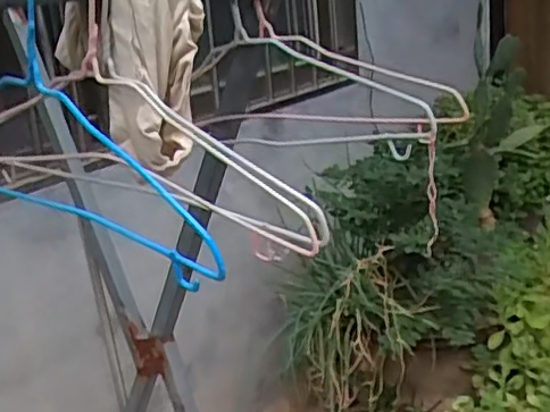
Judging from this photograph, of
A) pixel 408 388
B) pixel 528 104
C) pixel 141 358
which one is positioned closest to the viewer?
pixel 141 358

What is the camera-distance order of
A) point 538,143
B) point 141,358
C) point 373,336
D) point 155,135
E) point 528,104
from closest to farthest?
point 155,135 → point 141,358 → point 373,336 → point 538,143 → point 528,104

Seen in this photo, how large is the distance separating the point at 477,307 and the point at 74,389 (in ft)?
3.27

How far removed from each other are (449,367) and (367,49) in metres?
1.22

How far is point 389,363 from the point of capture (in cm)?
168.1

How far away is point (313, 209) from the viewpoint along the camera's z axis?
0.53 metres

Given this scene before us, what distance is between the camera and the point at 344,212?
5.930 feet

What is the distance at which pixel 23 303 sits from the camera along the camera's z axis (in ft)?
4.65

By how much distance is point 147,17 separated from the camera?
0.60 metres

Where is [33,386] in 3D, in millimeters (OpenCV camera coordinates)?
(-522, 390, 1513)

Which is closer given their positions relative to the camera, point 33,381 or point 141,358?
point 141,358

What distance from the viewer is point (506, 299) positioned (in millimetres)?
1781

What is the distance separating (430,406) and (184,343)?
0.67 m

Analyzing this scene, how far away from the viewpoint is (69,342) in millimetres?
1546

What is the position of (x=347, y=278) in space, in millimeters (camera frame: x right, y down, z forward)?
(175, 177, 1735)

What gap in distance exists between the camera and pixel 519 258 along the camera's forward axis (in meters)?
1.93

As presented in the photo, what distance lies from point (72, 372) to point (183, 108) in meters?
1.11

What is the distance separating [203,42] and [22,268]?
0.75 metres

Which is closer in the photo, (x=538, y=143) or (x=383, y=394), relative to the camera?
(x=383, y=394)

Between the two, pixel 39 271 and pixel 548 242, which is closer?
pixel 39 271

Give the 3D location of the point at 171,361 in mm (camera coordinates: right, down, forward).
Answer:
(-155, 231, 1050)

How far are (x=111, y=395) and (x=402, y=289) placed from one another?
0.76 m

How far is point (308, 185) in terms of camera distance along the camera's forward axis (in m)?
1.90
